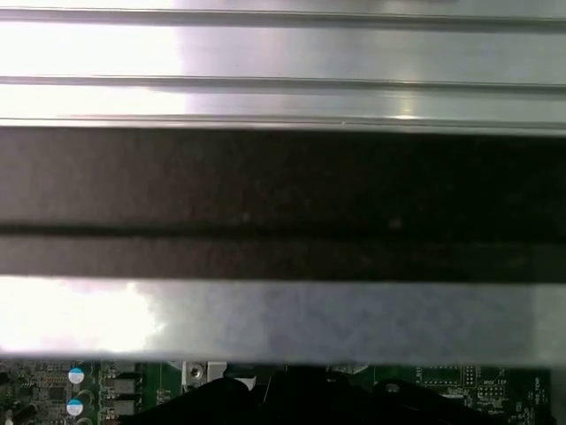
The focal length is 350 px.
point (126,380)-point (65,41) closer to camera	point (126,380)
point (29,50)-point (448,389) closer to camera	point (448,389)
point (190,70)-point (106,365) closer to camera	point (106,365)
